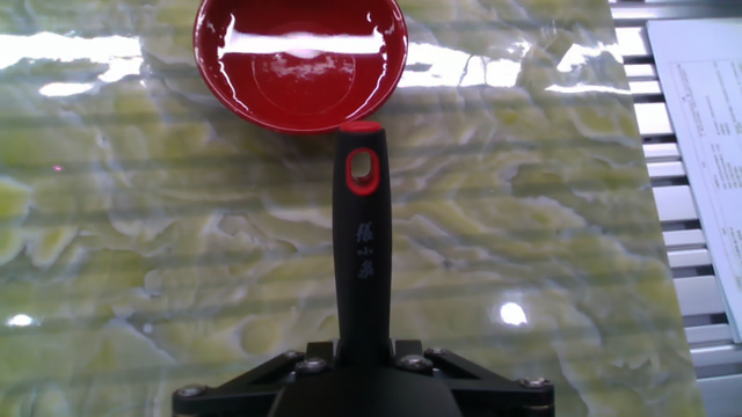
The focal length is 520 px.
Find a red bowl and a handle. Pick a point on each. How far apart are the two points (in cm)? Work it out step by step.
Red bowl: at (299, 58), depth ~ 44.5 cm
Handle: at (362, 195), depth ~ 14.1 cm
Difference across the image ~ 13.5 cm
Depth difference = 44.5 - 14.1 = 30.4 cm
Distance = sqrt(difference across the image**2 + depth difference**2) = sqrt(13.5**2 + 30.4**2) = 33.3 cm
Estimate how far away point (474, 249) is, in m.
0.426
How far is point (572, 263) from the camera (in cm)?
43.1
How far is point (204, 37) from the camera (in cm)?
40.3
